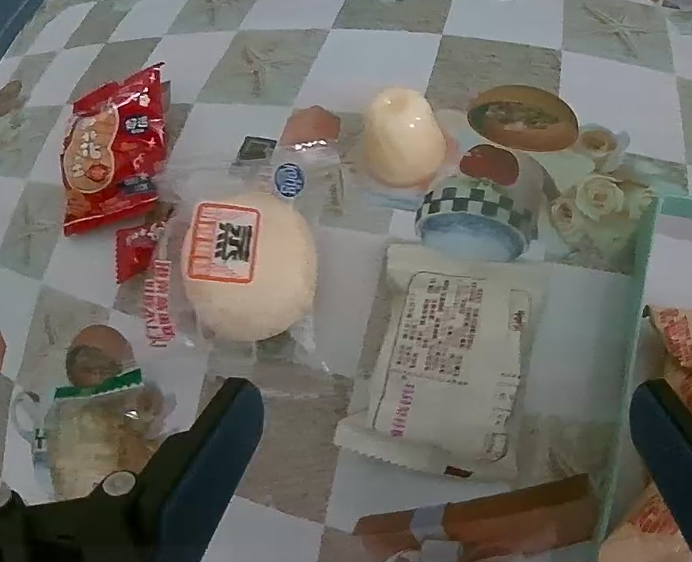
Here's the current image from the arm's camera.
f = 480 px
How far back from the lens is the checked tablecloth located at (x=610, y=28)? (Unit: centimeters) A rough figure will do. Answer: About 21 centimeters
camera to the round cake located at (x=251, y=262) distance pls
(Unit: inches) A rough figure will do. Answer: About 7 inches
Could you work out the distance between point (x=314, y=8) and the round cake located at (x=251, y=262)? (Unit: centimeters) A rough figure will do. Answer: About 19 centimeters
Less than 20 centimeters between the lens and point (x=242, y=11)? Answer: No
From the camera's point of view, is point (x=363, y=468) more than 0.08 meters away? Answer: Yes
